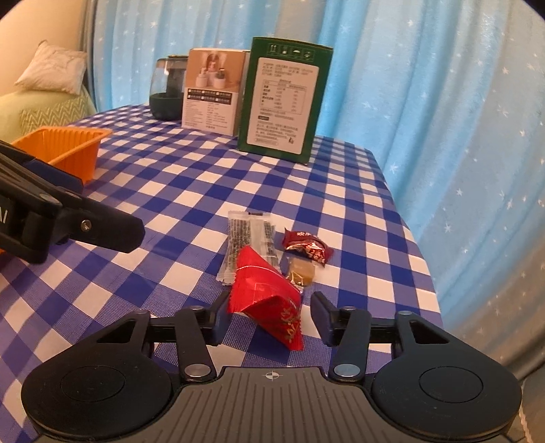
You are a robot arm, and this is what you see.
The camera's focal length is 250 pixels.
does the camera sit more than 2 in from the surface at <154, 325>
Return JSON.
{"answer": true}
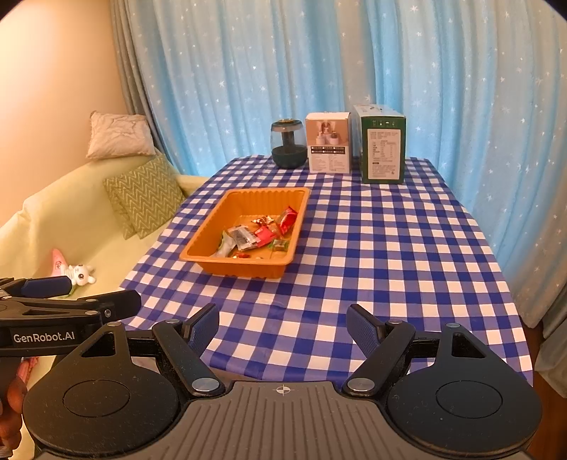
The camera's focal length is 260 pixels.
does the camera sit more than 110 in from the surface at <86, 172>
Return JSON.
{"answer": false}
